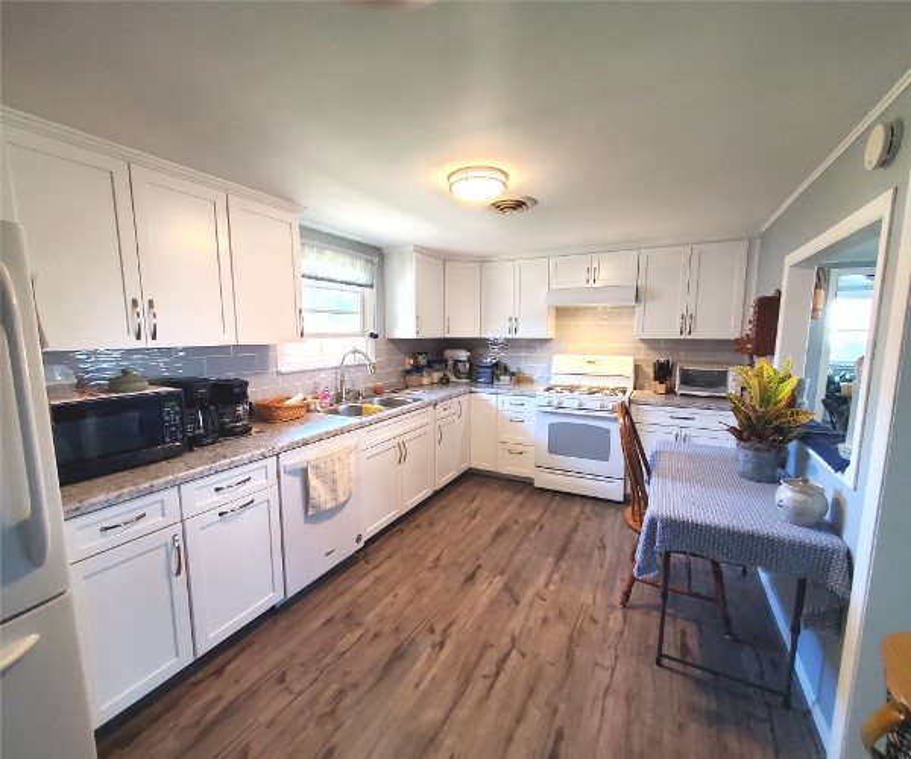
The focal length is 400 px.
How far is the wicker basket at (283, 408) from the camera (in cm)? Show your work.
Opposite edges: (253, 410), (307, 406)
Real span ~ 33.5 cm
Apparent span = sqrt((307 - 253)**2 + (410 - 406)**2) = 54 px
Distance = focal length * real span / apparent span = 400 * 33.5 / 54 = 248.1 cm
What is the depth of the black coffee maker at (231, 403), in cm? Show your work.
Opposite edges: (228, 377), (233, 436)
Real span ~ 30.8 cm
Apparent span = sqrt((233 - 228)**2 + (436 - 377)**2) = 59 px
Distance = focal length * real span / apparent span = 400 * 30.8 / 59 = 208.8 cm
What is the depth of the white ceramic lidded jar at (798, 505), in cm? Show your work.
Opposite edges: (774, 501), (828, 501)
Real span ~ 19.6 cm
Apparent span = 828 - 774 = 54 px
Distance = focal length * real span / apparent span = 400 * 19.6 / 54 = 145.2 cm
